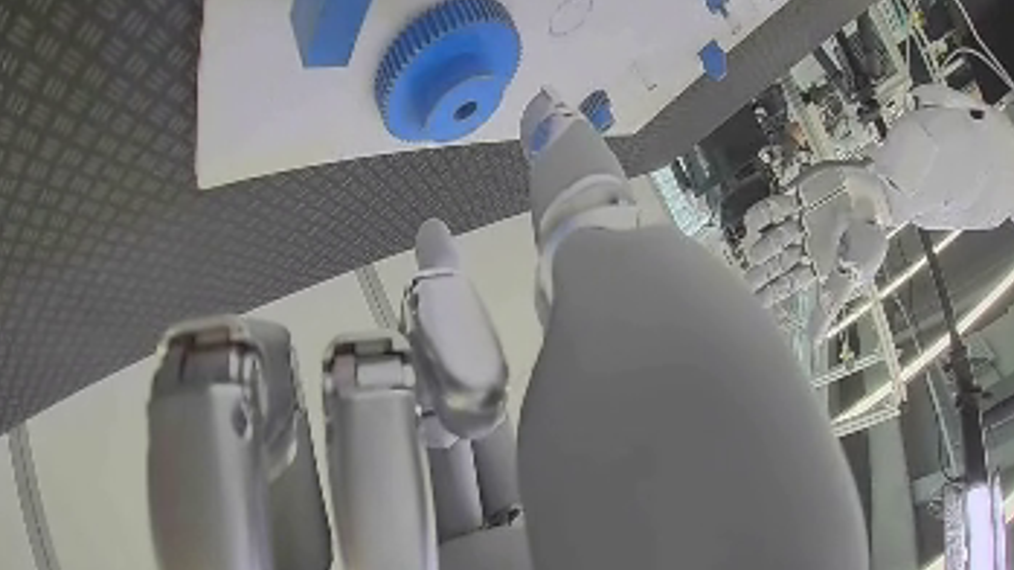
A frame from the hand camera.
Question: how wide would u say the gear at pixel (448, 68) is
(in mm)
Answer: About 54 millimetres, judging by the image.

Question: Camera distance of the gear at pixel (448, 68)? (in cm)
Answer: Somewhere near 12.1 centimetres.

